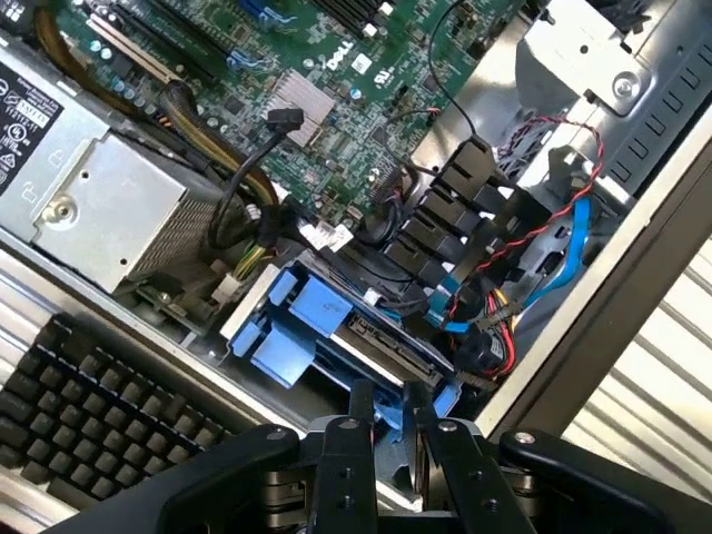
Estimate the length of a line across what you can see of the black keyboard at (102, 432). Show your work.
Real span ~ 12.2 cm
Endpoints: (58, 498), (141, 374)
Span in pixels = sqrt((141 - 58)**2 + (498 - 374)**2) = 149 px
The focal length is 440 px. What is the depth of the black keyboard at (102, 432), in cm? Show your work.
Distance = focal length * real span / span in pixels = 440 * 12.2 / 149 = 36.0 cm
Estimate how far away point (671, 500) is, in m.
0.079
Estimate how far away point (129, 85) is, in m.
0.333
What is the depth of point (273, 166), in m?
0.352
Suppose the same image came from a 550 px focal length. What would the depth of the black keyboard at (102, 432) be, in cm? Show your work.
Distance = focal length * real span / span in pixels = 550 * 12.2 / 149 = 45.0 cm
